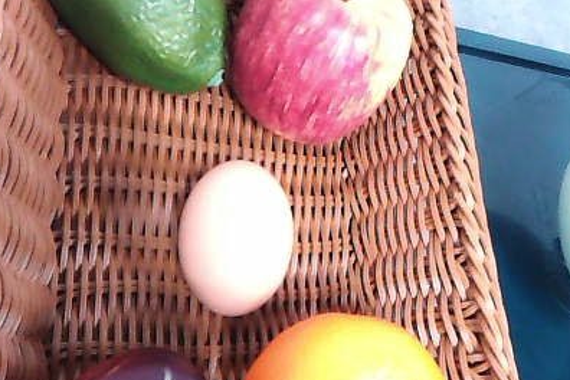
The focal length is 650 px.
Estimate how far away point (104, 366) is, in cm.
19.7
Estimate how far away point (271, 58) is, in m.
0.254
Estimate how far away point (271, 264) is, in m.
0.242
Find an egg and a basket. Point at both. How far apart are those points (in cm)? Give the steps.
Egg: at (238, 219), depth: about 23.9 cm
Basket: at (71, 164), depth: about 26.1 cm
Gap in the image plane: about 7.2 cm
Depth gap = 26.1 - 23.9 = 2.2 cm
Total distance = sqrt(gap in the image plane^2 + depth gap^2) = sqrt(7.2^2 + 2.2^2) = 7.5 cm
